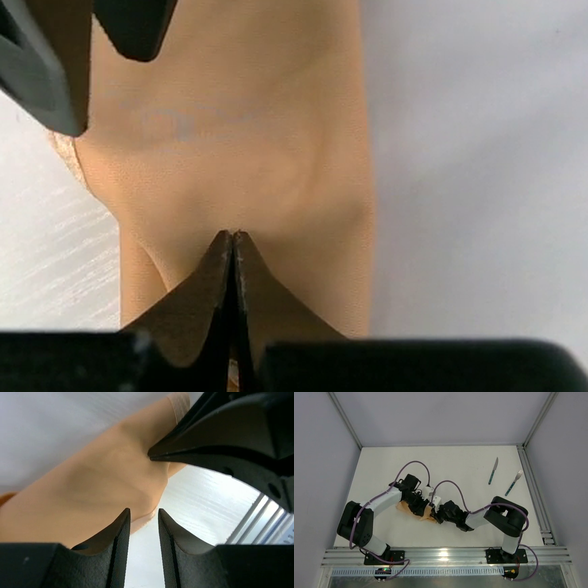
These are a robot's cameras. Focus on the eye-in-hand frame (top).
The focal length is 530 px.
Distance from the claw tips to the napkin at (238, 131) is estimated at 3.8 centimeters.
